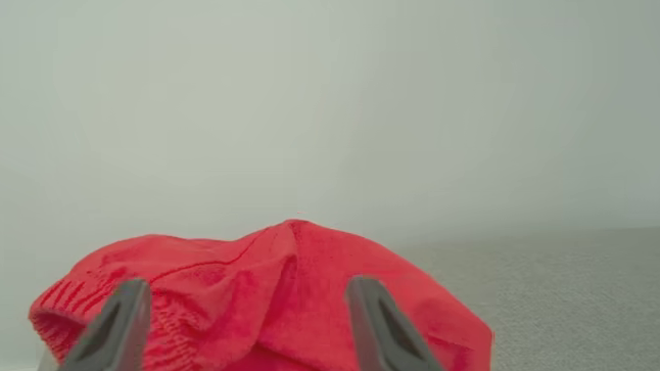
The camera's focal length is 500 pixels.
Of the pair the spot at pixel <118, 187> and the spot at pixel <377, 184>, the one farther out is the spot at pixel <377, 184>.
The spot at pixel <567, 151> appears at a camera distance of 63.1 cm.
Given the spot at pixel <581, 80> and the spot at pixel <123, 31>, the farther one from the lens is the spot at pixel <581, 80>.
